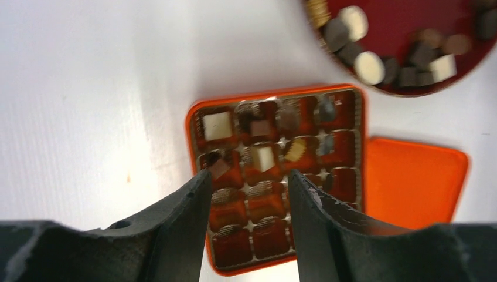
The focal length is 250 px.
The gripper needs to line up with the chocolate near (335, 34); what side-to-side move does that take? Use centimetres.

9.2 centimetres to the right.

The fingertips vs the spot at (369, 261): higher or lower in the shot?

Higher.

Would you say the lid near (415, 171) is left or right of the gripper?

Right.

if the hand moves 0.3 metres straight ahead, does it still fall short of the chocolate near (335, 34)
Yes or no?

No.

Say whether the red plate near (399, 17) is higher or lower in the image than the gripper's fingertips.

Higher.

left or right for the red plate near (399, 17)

Right.

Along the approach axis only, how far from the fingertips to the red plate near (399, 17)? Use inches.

8.8 inches.

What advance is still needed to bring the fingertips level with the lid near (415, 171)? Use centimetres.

11.3 centimetres.

